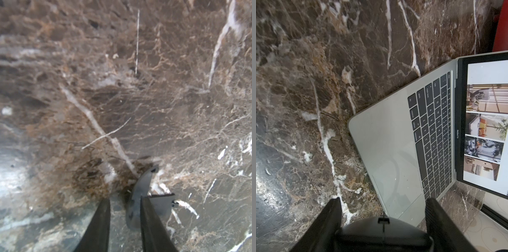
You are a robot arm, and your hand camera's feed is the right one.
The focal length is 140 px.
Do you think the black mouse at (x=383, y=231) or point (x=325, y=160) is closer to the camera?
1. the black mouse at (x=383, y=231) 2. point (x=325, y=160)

1

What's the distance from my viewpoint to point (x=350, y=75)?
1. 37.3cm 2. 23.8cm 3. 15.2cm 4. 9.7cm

3

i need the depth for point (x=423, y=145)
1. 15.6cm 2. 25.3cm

2

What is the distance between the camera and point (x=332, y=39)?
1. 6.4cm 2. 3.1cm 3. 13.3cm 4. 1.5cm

3

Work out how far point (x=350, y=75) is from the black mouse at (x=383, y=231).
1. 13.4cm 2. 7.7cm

1

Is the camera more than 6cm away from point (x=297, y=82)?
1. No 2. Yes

2

